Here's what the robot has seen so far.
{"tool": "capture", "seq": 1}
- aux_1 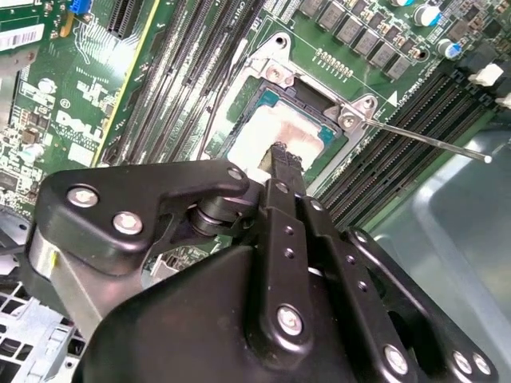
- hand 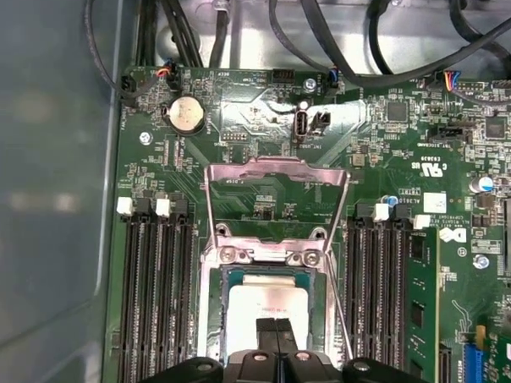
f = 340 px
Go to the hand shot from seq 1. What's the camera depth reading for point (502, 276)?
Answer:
Maybe 0.189 m.
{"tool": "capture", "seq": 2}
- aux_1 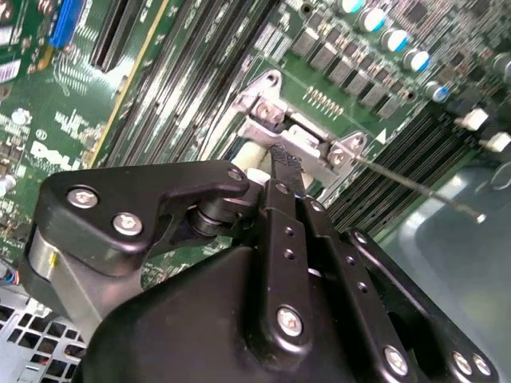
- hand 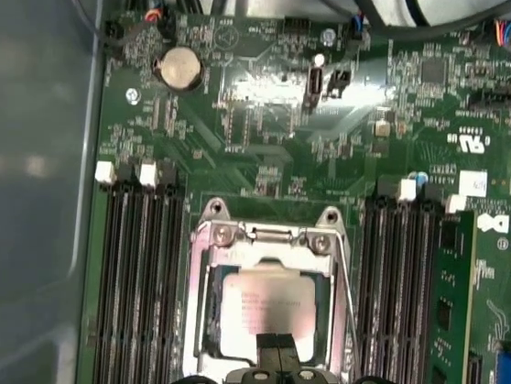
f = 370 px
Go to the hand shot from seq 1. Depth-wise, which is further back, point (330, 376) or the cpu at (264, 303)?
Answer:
The cpu at (264, 303) is further.
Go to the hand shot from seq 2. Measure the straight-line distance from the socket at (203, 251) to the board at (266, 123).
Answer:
Looks like 0.069 m.
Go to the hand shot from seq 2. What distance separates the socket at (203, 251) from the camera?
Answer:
Around 0.173 m.
